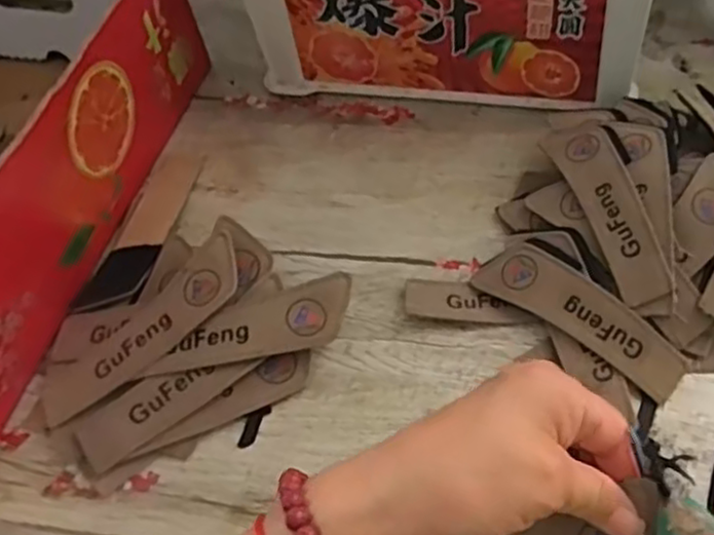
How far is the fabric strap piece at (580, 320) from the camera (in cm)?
48.8
